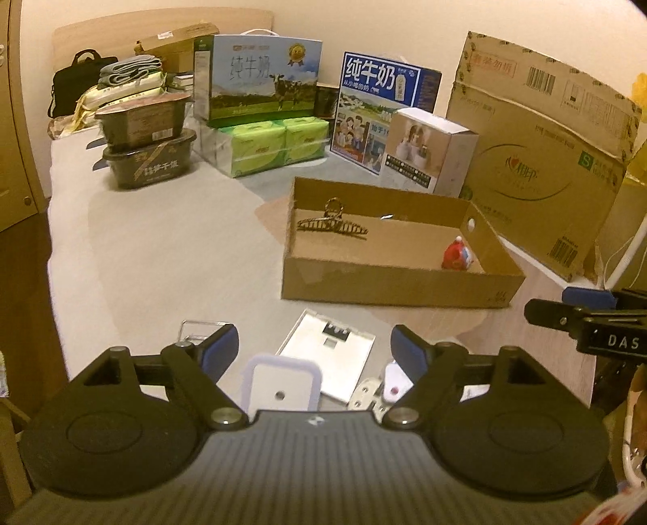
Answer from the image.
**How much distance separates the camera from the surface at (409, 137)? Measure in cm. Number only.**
50.4

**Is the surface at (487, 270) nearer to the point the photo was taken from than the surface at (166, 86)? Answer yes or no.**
Yes

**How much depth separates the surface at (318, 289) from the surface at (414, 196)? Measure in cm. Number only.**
15.6

